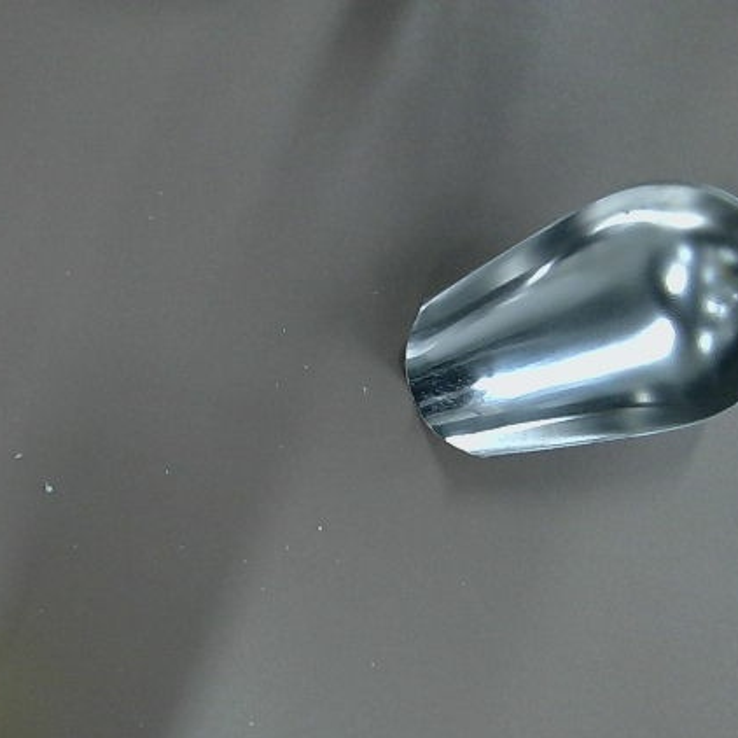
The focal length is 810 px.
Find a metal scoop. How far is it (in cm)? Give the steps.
Position in the image: (635, 315)
Endpoints: (605, 197), (657, 431)
Size in pixels = sqrt((657 - 605)^2 + (431 - 197)^2) = 240 px
Physical size: about 9.7 cm
Distance from the camera = focal length * physical size / size in pixels = 810 * 9.7 / 240 = 32.7 cm
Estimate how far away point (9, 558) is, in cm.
34.6
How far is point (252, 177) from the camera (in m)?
0.359
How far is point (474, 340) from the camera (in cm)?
34.1
